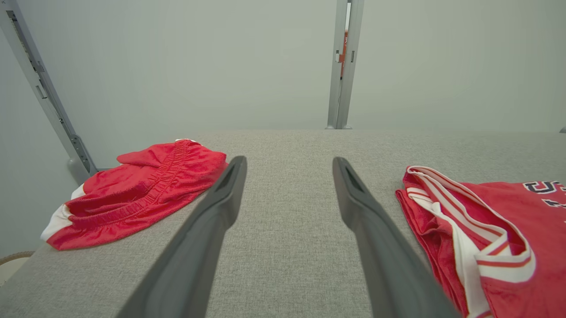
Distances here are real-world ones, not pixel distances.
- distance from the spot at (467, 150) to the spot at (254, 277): 41.9 cm
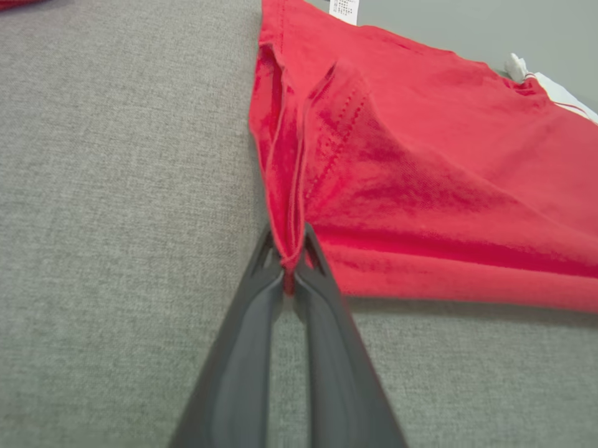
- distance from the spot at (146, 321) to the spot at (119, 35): 17.1 cm
